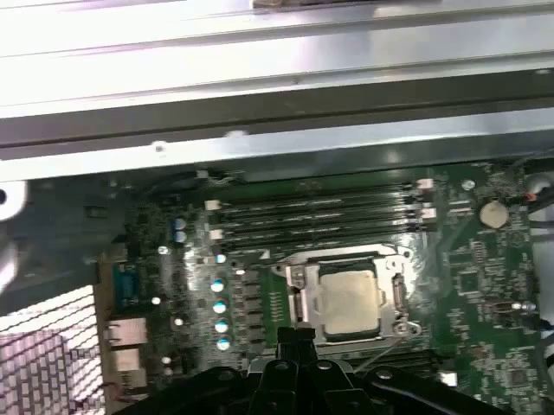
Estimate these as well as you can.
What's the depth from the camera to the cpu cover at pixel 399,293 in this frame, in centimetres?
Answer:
~25.1 cm
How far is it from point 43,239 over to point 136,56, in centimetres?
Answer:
~18.2 cm
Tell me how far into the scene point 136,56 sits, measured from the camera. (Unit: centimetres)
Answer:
~27.5 cm
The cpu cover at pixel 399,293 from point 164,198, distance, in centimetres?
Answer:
~18.4 cm
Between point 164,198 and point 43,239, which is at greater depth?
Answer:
Point 164,198
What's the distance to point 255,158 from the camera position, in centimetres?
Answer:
~10.8 cm
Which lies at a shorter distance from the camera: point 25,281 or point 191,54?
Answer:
Point 25,281
